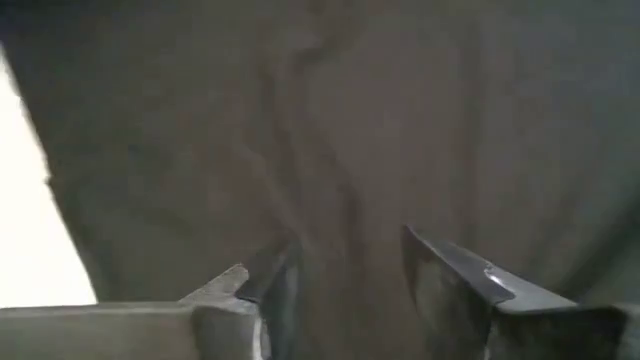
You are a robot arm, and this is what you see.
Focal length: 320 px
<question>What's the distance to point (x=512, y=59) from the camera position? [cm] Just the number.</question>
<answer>21.9</answer>
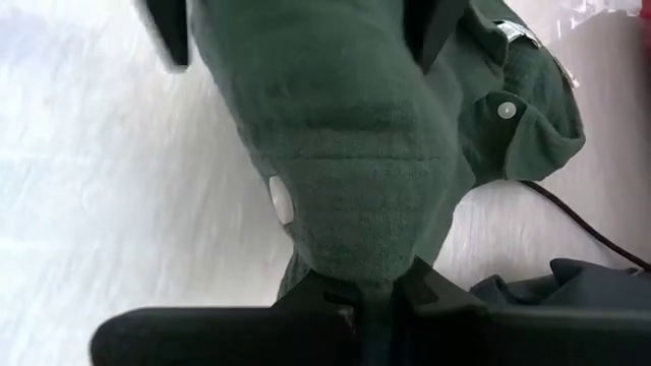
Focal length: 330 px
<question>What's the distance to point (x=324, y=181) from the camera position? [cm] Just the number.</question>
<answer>8.0</answer>
